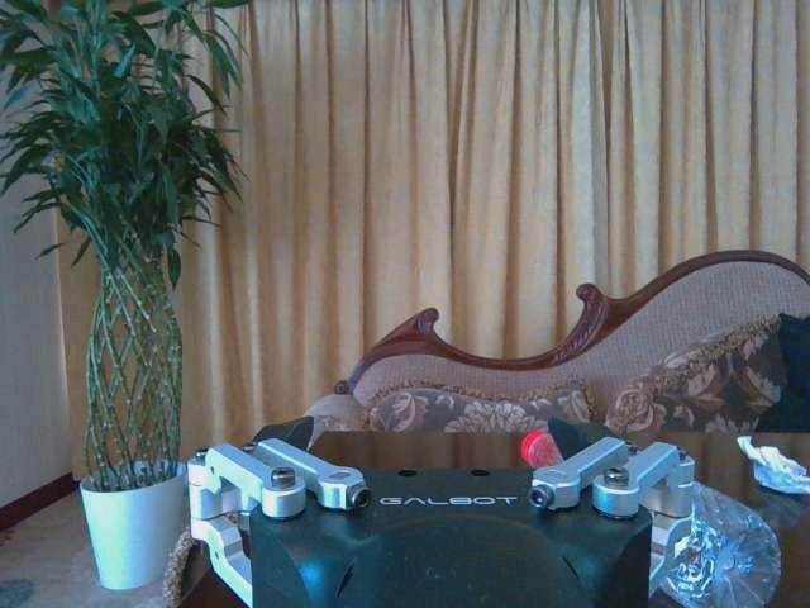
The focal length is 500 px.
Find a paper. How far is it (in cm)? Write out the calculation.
Pixel: (780, 474)
Edges: (764, 486), (779, 452)
Size in pixels = sqrt((779 - 764)**2 + (486 - 452)**2) = 37 px
Physical size ~ 3.2 cm
Distance from the camera = focal length * physical size / size in pixels = 500 * 3.2 / 37 = 43.2 cm
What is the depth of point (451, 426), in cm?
148.0
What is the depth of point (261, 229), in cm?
233.6
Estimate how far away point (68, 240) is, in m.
2.350
